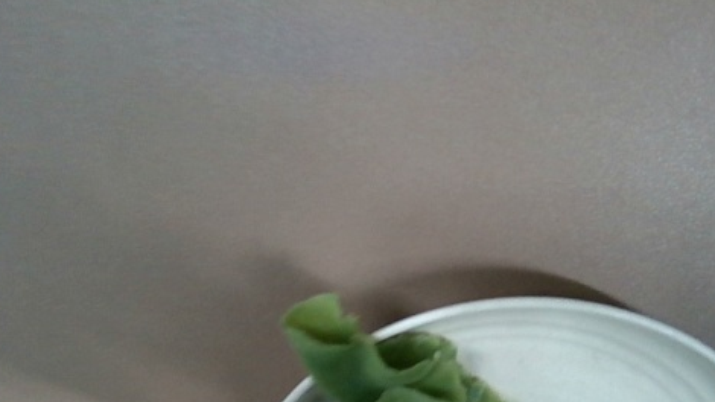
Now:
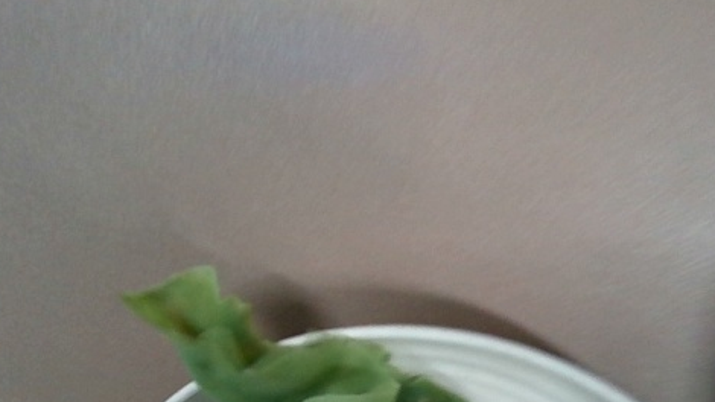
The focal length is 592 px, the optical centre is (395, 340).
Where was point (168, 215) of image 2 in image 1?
[271, 221]
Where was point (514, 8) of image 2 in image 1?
[569, 11]
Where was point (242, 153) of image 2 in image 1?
[335, 160]
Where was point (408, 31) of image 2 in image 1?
[476, 40]
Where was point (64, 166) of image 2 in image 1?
[176, 187]
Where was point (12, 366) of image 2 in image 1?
[139, 366]
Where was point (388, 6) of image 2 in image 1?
[457, 20]
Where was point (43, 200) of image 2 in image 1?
[159, 218]
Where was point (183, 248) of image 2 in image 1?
[287, 249]
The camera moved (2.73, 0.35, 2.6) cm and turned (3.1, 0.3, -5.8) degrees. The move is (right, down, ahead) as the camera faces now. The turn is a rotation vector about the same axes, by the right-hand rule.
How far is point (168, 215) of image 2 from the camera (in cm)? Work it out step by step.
Match in image 1: (271, 221)
Lens distortion: small
Corrected for the turn = (271, 221) rotated by (-3.1, -0.3, 5.8) degrees = (280, 242)
Shift in x = 280 - 168 = 112 px
Pixels from centre = 280 - 395 = -115 px
Depth = (focal length × move right - pixels from centre × move ahead) / shift = (592 × 2.73 - (-115) × 2.6) / 112 = (1616.16 - (-299)) / 112 = 1915.16 / 112 = 17.1 cm
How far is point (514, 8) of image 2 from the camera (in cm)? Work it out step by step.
Match in image 1: (569, 11)
Lens distortion: small
Corrected for the turn = (569, 11) rotated by (-3.1, -0.3, 5.8) degrees = (591, 70)
Shift in x = 591 - 514 = 77 px
Pixels from centre = 591 - 395 = 196 px
Depth = (focal length × move right - pixels from centre × move ahead) / shift = (592 × 2.73 - 196 × 2.6) / 77 = (1616.16 - 509.6) / 77 = 1106.56 / 77 = 14.4 cm
